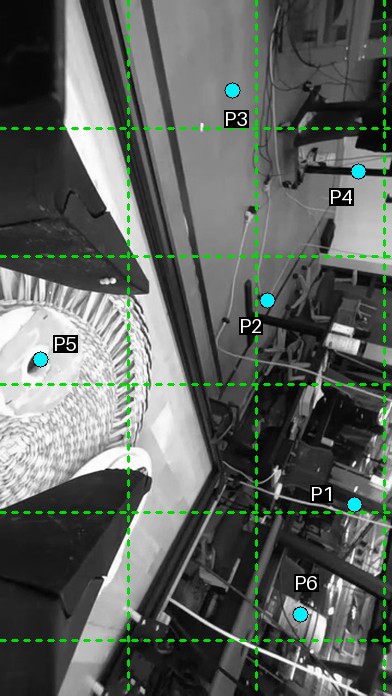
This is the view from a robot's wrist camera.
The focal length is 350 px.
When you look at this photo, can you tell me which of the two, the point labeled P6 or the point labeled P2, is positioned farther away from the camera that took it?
the point labeled P2

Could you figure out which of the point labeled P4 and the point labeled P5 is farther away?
the point labeled P4

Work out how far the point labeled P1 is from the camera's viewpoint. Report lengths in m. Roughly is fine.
about 2.3 meters

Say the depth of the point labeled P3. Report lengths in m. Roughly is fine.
about 1.9 meters

